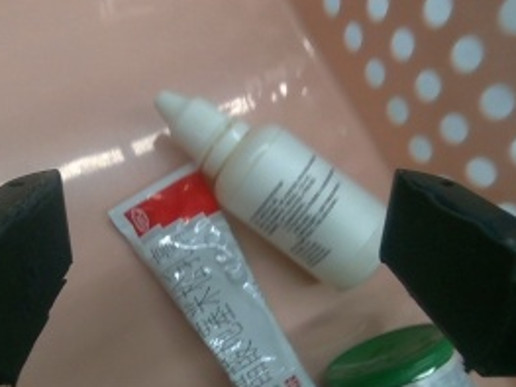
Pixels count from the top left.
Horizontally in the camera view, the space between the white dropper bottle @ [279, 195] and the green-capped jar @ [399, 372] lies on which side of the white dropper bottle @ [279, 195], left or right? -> Right
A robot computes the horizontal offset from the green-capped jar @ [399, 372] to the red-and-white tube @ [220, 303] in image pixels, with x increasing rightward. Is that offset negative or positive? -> Negative
